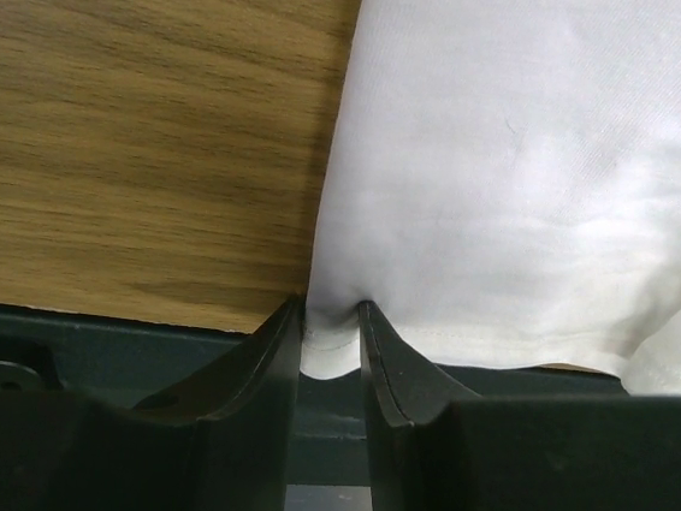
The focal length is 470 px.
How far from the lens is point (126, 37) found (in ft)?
0.288

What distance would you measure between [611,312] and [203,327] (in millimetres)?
140

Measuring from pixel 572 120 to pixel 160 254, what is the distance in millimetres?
110

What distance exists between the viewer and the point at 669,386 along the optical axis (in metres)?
0.170

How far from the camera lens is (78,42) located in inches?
3.46

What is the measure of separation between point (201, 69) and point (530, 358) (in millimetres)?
150

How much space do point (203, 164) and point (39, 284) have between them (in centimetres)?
6.7

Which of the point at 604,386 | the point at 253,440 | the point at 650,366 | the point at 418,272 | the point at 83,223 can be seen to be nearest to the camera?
the point at 253,440

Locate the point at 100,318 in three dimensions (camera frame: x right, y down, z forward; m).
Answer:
(-0.076, 0.020, 0.149)

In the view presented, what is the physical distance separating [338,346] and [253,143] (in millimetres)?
83

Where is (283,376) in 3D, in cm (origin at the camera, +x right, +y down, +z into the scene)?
(-1.3, 2.7, 10.6)

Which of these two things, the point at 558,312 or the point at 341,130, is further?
the point at 558,312

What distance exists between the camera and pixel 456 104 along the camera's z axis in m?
0.103

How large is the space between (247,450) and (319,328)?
84mm

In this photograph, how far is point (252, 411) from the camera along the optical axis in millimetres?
74

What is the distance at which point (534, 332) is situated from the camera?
16.6 cm

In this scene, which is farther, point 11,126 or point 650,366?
point 650,366

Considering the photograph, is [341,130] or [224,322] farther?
[224,322]

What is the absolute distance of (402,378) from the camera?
0.280 ft

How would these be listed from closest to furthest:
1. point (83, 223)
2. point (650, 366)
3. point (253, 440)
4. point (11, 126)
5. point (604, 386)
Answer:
point (253, 440) → point (11, 126) → point (83, 223) → point (650, 366) → point (604, 386)

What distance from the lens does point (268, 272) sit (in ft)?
0.448

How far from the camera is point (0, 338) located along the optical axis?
149 millimetres

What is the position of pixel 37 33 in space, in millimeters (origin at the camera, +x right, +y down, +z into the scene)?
(-56, -41, 86)
